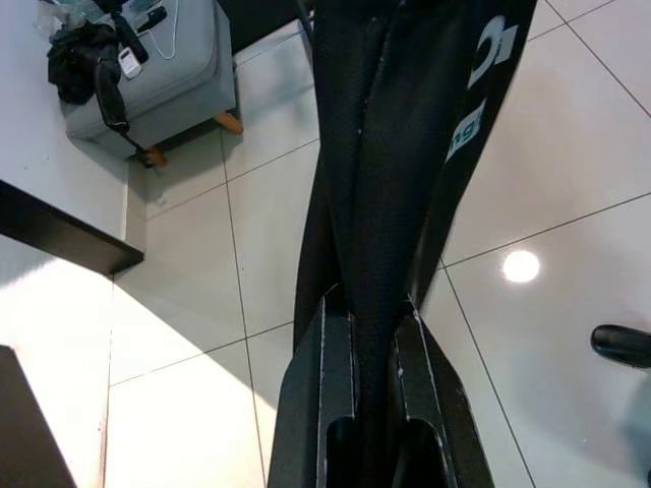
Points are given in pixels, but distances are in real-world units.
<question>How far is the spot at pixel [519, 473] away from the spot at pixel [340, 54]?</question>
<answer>Approximately 90.5 cm.</answer>
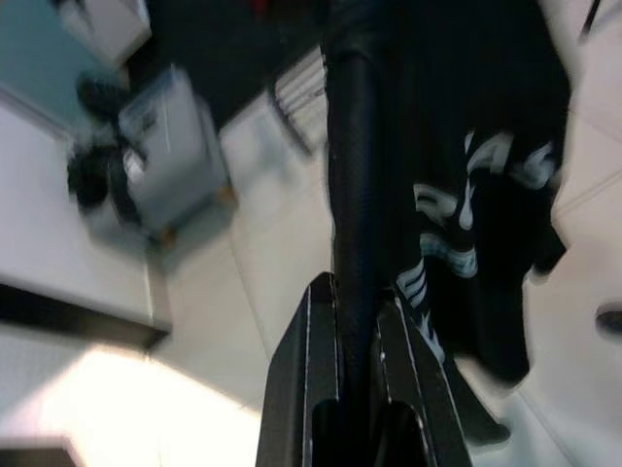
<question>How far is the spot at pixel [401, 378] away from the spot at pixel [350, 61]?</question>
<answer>Approximately 7.3 cm.</answer>
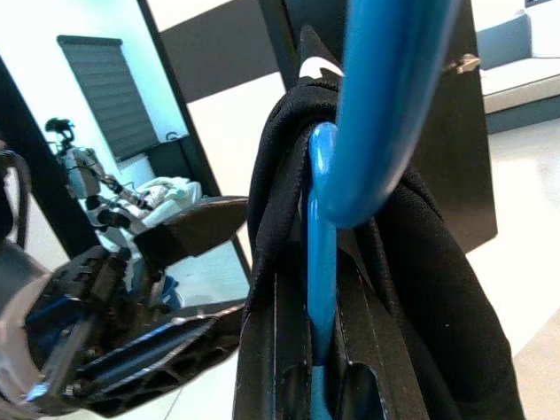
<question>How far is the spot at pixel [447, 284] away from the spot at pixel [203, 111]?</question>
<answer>Approximately 99.7 cm.</answer>
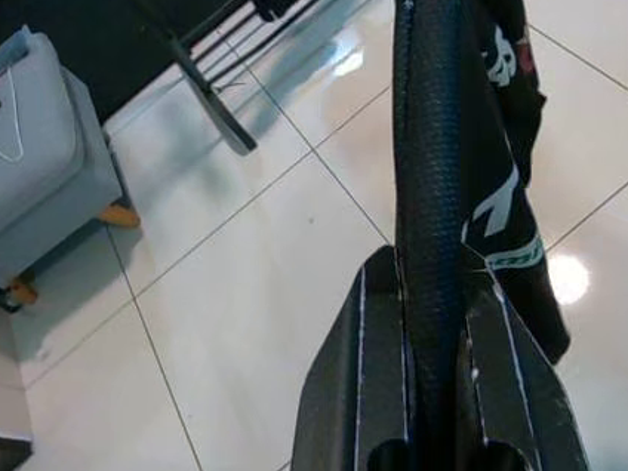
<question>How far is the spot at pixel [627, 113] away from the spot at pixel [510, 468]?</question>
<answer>Approximately 116.1 cm.</answer>
